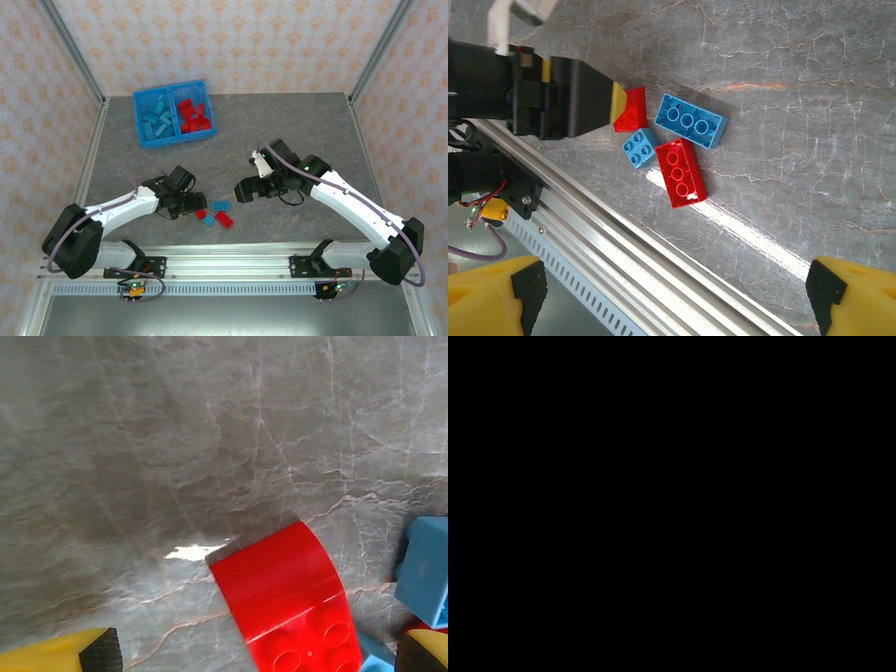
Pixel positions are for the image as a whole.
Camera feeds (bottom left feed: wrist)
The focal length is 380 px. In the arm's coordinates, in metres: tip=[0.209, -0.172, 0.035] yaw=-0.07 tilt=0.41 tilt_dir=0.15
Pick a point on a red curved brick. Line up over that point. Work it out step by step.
Red curved brick: at (287, 607)
Where the gripper would land: (245, 624)
Gap right in the image ≈ 0.012 m
Gap up in the image ≈ 0.003 m
Image right, in the arm's axes = (cos(yaw), sin(yaw)) = (cos(-0.07), sin(-0.07)) = (0.998, -0.070)
Image up, in the arm's axes = (-sin(yaw), cos(yaw)) = (0.070, 0.998)
Move = gap right * image right + gap up * image up = 0.012 * (0.998, -0.070) + 0.003 * (0.070, 0.998) = (0.012, 0.002) m
New position = tip + move = (0.209, -0.172) + (0.012, 0.002) = (0.221, -0.170) m
Length of the move = sqrt(0.012^2 + 0.002^2) = 0.012 m
Lined up already (within 0.02 m)? 0.012 < 0.02, so yes
